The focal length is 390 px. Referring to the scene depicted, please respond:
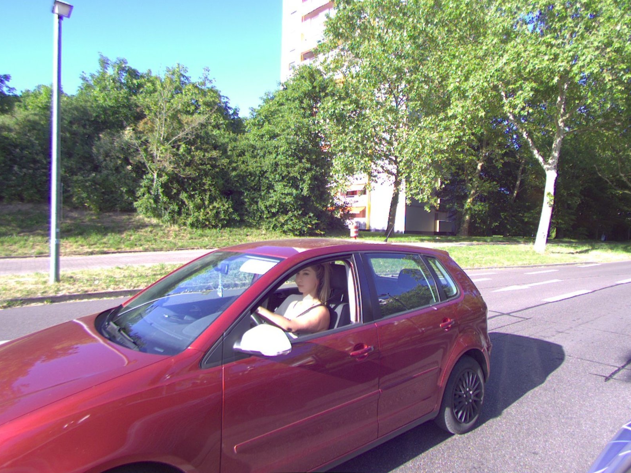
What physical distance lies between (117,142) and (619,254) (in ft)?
101

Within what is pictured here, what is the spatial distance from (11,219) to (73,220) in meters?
2.20

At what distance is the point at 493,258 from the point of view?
59.8 ft

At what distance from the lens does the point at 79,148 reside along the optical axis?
19333mm

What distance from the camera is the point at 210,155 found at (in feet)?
66.5

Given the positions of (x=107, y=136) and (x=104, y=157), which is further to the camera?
(x=107, y=136)

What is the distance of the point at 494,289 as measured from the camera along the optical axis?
1067 cm

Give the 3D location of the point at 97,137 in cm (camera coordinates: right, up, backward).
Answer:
(-1185, 517, -2135)

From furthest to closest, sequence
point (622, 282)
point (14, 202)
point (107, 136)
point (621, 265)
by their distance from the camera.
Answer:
point (107, 136), point (621, 265), point (14, 202), point (622, 282)

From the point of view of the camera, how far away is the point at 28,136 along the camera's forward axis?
767 inches

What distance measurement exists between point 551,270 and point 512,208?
27.4 m

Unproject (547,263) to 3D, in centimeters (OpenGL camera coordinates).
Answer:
(1116, -126, -1866)

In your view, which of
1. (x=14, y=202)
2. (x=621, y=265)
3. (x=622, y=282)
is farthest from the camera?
(x=621, y=265)

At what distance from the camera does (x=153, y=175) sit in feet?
64.1

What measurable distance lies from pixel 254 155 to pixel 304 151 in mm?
2973

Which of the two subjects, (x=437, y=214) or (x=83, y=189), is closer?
(x=83, y=189)

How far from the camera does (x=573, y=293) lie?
394 inches

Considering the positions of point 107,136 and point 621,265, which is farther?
point 107,136

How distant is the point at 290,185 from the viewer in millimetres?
22730

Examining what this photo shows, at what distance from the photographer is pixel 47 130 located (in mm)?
18688

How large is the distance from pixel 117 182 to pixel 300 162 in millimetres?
9480

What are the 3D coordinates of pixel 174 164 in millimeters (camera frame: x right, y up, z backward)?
(-6453, 3192, -18032)

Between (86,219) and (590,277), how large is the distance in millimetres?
20551
